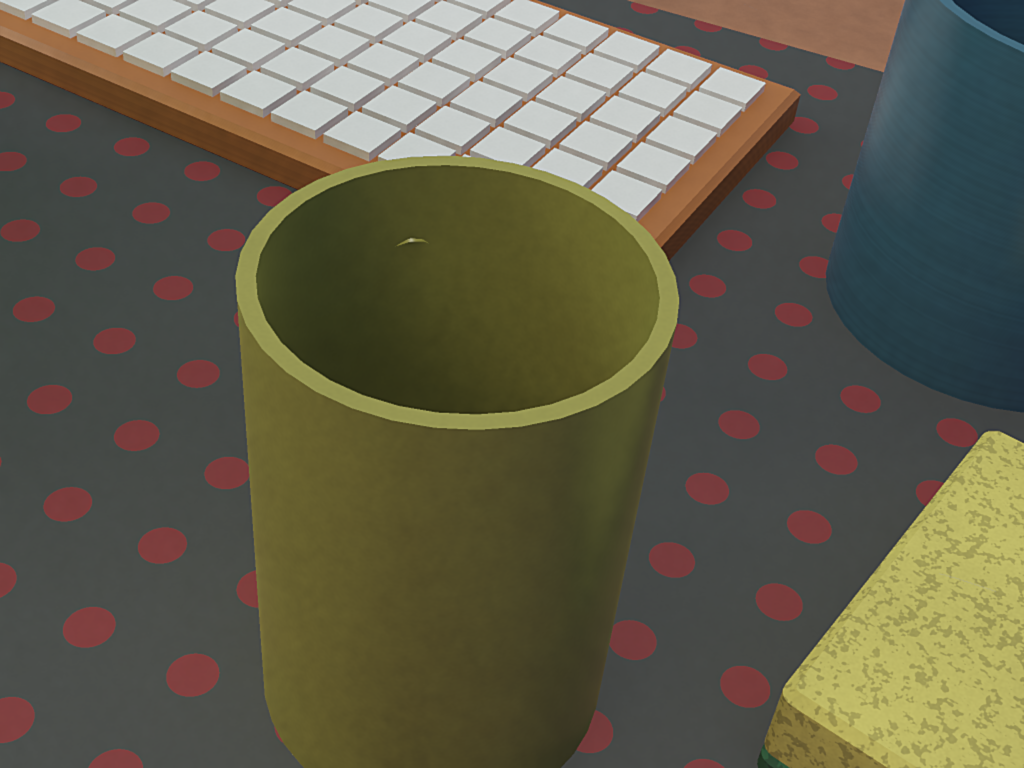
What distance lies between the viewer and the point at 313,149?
0.389 meters

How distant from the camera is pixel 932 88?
0.318 metres

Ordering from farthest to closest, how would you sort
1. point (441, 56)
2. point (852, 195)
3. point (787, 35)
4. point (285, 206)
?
point (787, 35) > point (441, 56) > point (852, 195) > point (285, 206)

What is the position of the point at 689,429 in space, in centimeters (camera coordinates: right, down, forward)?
(4.4, 1.1, 33.5)

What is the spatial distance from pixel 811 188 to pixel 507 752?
0.782 feet

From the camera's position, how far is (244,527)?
11.79 inches

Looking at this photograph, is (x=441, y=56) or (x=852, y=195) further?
(x=441, y=56)

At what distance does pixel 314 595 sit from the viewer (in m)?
0.218

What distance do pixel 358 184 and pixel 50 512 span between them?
4.73 inches

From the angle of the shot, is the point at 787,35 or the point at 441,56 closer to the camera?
the point at 441,56

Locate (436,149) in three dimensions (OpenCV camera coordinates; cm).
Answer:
(-2.2, -6.7, 38.9)

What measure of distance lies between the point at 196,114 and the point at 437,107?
0.072 metres

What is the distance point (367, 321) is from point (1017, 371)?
0.179 meters

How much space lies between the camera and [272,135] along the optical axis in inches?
15.46

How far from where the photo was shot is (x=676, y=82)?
431 mm

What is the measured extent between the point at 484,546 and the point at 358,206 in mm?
66

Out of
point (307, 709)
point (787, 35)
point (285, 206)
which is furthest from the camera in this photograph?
point (787, 35)

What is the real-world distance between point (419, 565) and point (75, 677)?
0.101m

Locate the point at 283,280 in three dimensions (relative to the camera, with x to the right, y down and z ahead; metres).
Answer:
(-0.038, -0.017, 0.224)

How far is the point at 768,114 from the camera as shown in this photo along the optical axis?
425mm

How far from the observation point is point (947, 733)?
0.795ft

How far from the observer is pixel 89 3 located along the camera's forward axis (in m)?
0.440
